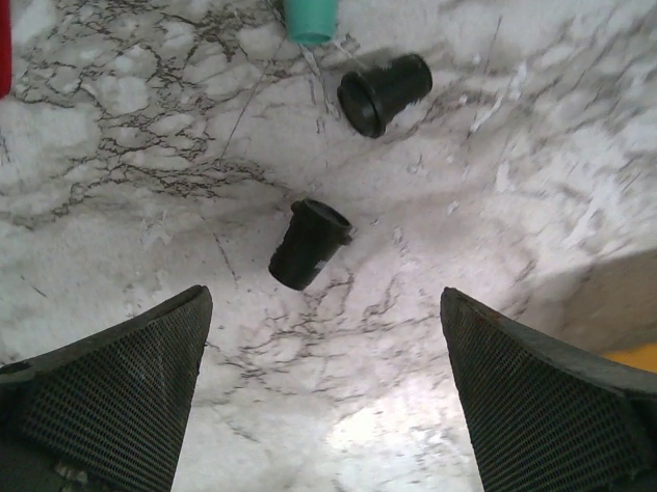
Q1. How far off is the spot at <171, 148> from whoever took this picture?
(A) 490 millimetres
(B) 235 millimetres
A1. (B)

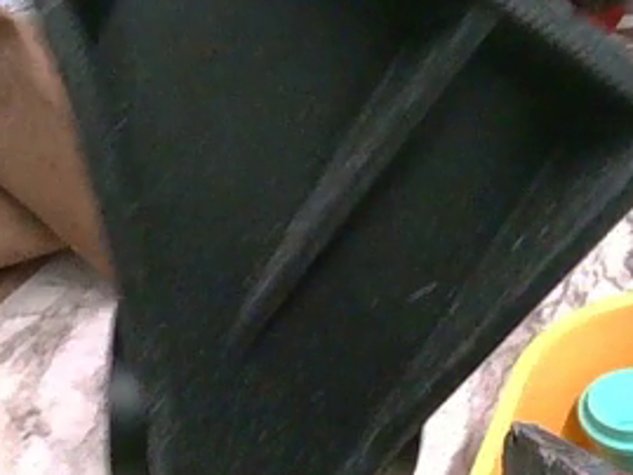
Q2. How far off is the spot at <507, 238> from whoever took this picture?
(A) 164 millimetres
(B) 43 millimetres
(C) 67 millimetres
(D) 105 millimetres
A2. (D)

